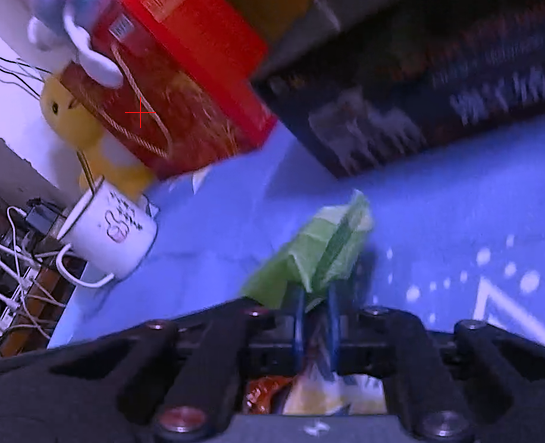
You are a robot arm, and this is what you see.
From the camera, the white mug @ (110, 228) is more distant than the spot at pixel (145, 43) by 2.7 inches.
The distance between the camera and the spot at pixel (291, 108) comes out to 8.8 inches.
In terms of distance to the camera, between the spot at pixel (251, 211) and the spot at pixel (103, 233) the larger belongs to the spot at pixel (103, 233).
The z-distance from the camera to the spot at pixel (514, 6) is 5.4 inches.
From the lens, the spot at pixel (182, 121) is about 17.0 inches away.
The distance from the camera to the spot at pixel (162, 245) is 16.7 inches.
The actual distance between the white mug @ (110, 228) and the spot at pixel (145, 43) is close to 7.3 inches.
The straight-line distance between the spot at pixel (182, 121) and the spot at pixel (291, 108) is 9.2 inches.
